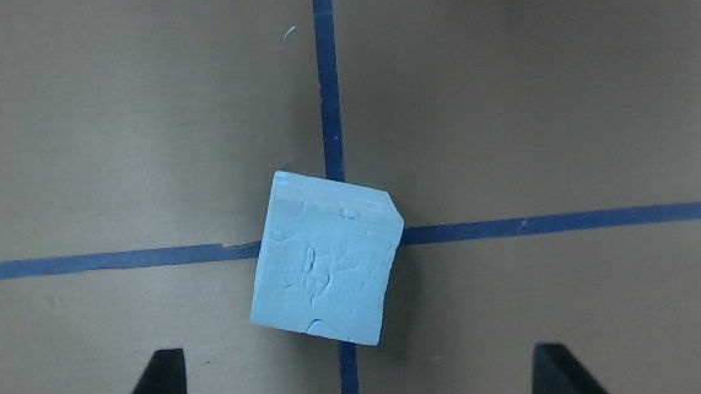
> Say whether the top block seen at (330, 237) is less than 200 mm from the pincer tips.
yes
